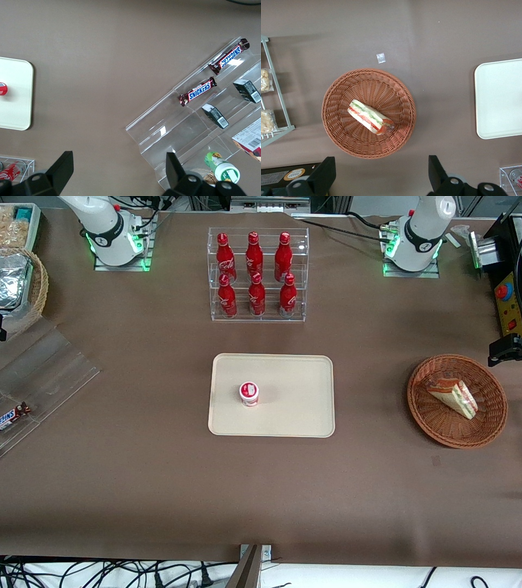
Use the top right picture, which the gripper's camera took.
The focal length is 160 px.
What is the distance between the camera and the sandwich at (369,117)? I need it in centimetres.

Approximately 45 cm.

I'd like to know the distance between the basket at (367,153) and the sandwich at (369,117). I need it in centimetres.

Approximately 15 cm.

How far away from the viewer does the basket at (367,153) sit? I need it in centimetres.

Approximately 53 cm.

